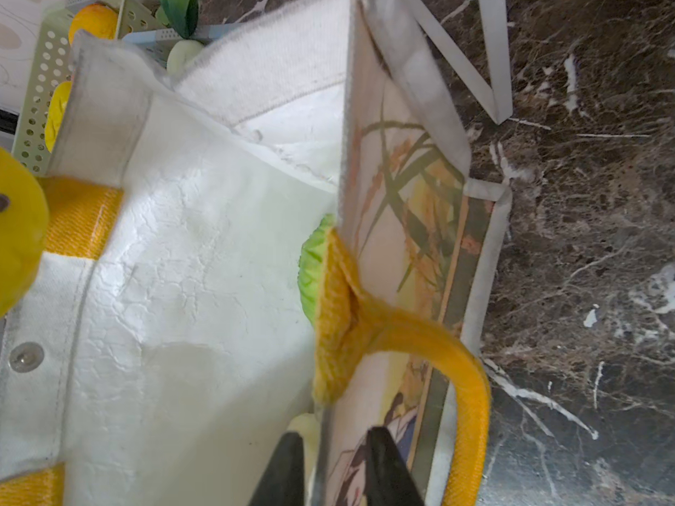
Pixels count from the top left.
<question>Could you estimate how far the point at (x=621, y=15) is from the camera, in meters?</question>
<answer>The point at (x=621, y=15) sits about 0.249 meters away.</answer>
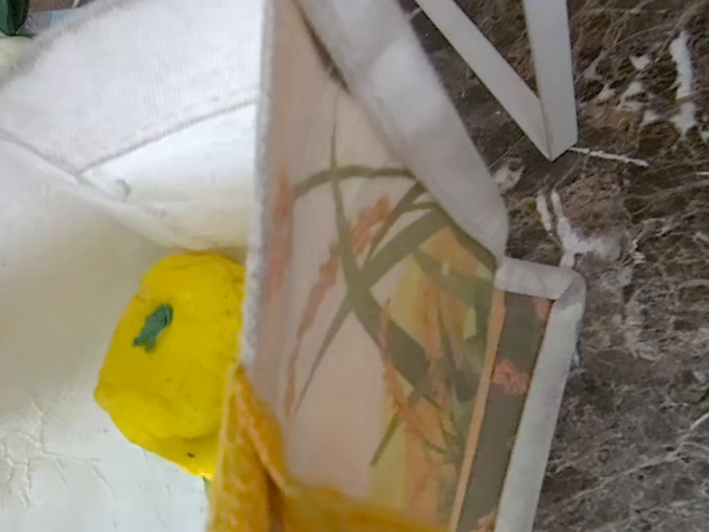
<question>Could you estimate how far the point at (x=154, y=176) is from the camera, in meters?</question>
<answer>The point at (x=154, y=176) sits about 0.143 meters away.</answer>
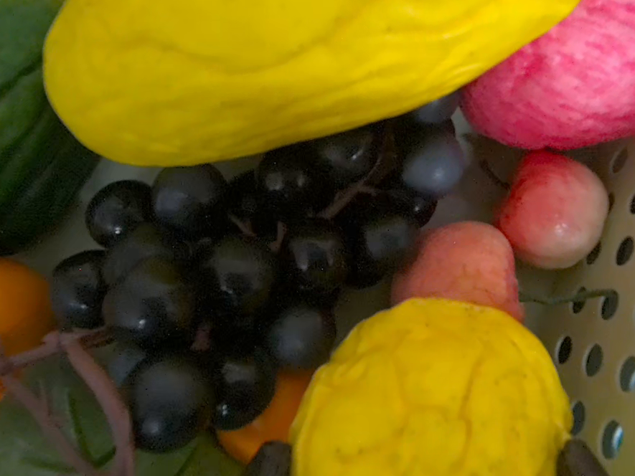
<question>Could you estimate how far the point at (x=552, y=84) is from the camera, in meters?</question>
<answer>The point at (x=552, y=84) sits about 0.106 meters away.</answer>
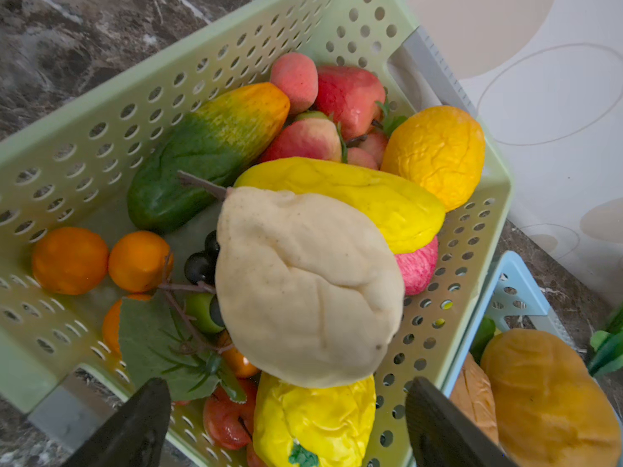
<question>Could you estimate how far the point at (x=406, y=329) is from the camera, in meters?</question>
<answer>The point at (x=406, y=329) sits about 0.204 meters away.</answer>
